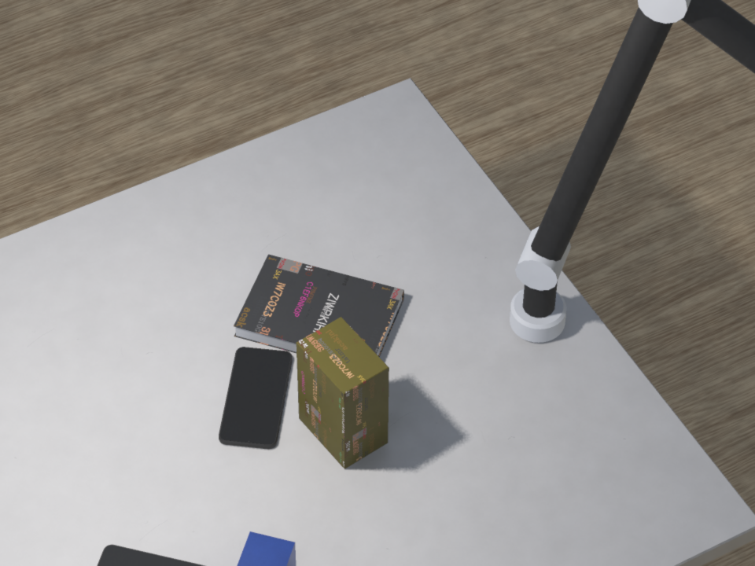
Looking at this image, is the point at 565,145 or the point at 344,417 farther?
the point at 565,145

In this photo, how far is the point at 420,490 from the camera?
9.069 ft

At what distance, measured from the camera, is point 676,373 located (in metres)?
3.74

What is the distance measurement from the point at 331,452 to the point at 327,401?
0.10 meters

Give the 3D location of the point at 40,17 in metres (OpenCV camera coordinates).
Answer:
(-0.625, -0.492, 4.263)

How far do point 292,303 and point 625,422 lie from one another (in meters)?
0.45

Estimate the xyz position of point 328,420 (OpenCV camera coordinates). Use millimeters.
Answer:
(-59, 164, 2748)

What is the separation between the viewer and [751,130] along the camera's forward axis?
4.09 meters

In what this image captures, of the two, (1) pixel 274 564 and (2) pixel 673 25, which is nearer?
(1) pixel 274 564

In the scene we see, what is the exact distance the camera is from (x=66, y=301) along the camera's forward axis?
294.9cm

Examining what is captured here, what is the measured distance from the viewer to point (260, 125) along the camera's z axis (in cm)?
409.0

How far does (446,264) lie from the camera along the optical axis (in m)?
2.99

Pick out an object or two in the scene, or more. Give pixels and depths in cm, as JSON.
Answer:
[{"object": "box", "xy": [343, 392], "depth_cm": 266.7}, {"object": "phone", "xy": [255, 398], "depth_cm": 284.1}]

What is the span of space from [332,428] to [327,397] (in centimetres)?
5.3

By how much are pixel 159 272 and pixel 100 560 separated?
449mm

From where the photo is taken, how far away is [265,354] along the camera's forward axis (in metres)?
2.88

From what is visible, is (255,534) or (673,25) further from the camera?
(673,25)

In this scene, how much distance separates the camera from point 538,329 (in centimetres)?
288.5
